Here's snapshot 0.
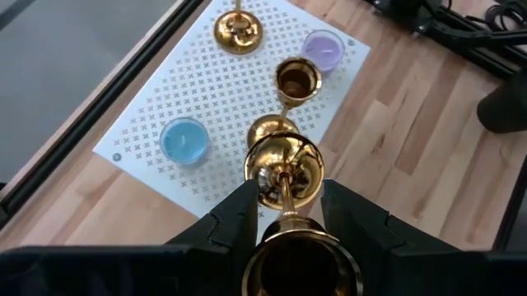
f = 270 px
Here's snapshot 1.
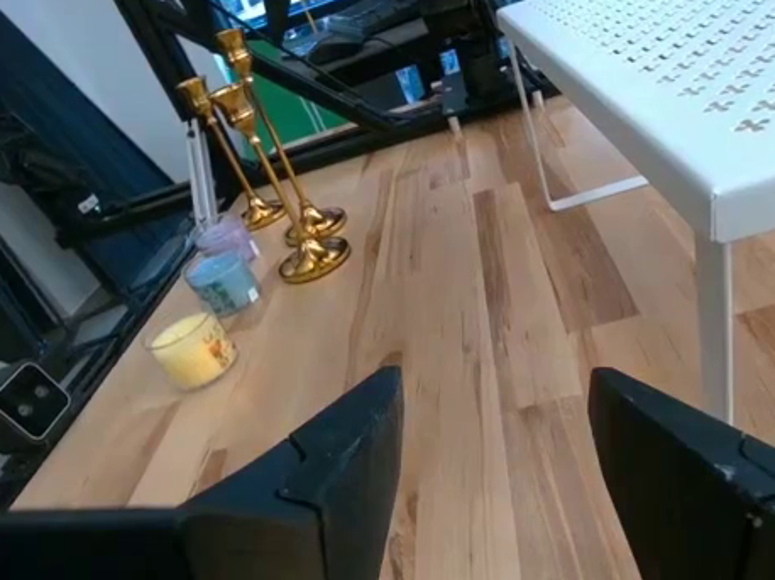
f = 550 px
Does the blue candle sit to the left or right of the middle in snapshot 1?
Left.

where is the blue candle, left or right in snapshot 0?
Left.

